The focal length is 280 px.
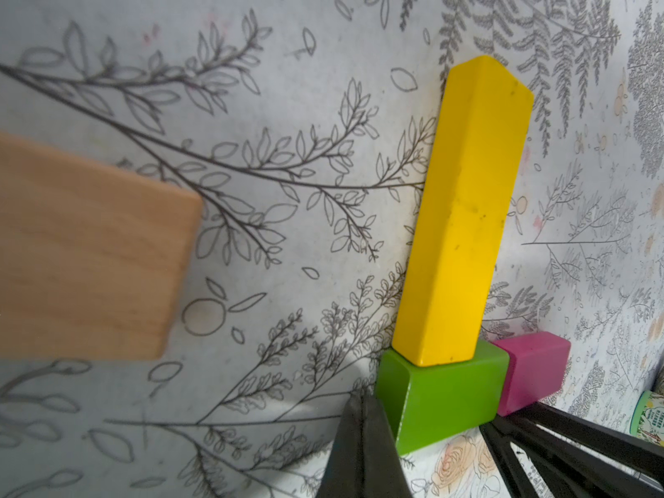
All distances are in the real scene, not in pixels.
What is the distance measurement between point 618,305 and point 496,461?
20.9 cm

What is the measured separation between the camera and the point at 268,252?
72 mm

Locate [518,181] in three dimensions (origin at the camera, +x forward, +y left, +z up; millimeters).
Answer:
(118, -84, 28)

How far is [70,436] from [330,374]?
0.194ft

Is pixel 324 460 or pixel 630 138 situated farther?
pixel 630 138

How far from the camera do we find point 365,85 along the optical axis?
0.249ft

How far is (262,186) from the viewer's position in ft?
0.23

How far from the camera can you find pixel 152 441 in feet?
0.22

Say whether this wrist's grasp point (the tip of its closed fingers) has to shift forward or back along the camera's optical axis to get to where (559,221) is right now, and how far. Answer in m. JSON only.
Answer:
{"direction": "forward", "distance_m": 0.049}

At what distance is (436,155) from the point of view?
0.09 metres

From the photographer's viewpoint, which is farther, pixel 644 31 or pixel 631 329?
pixel 631 329

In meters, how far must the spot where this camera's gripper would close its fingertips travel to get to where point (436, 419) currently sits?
0.03

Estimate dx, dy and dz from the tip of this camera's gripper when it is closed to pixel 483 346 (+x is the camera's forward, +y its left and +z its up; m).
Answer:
(0.020, -0.057, 0.011)

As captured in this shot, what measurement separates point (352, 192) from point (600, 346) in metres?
0.28

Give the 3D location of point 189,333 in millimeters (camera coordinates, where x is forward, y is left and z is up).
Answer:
(67, 32, -18)

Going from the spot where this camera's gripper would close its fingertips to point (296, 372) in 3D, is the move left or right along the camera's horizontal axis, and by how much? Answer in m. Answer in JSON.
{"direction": "left", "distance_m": 0.019}

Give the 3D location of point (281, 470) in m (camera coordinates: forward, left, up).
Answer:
(0.087, 0.015, -0.063)

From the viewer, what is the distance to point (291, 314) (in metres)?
0.08

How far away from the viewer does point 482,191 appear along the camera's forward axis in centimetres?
8.4

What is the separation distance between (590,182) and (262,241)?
0.19 meters

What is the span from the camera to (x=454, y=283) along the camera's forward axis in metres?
0.09

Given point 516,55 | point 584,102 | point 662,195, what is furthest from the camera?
point 662,195

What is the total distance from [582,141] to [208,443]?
206 mm

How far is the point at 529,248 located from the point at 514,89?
82mm

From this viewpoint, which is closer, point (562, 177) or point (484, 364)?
point (484, 364)

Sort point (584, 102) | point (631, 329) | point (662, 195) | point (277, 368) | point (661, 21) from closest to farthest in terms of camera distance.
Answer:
1. point (277, 368)
2. point (584, 102)
3. point (661, 21)
4. point (662, 195)
5. point (631, 329)

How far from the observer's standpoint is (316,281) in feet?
0.26
